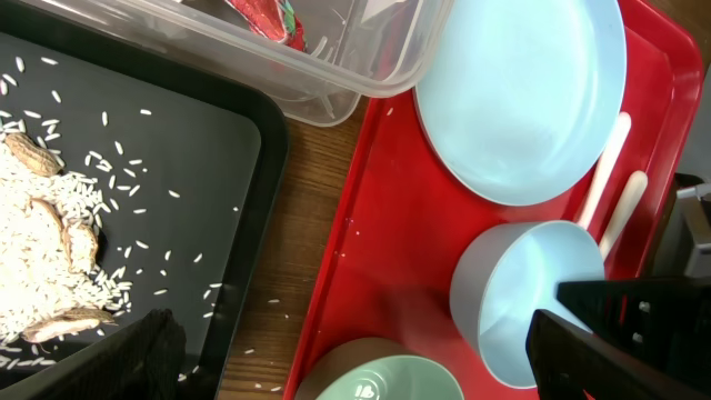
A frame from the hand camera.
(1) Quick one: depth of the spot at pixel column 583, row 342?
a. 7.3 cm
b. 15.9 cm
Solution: a. 7.3 cm
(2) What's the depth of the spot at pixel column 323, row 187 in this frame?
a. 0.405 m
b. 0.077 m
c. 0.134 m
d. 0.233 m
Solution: d. 0.233 m
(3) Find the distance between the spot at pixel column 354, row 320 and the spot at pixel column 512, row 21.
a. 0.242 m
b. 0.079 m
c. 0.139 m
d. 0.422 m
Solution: a. 0.242 m
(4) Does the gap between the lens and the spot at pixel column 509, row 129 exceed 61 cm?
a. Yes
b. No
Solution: b. No
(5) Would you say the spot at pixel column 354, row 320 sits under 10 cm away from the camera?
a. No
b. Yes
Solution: a. No
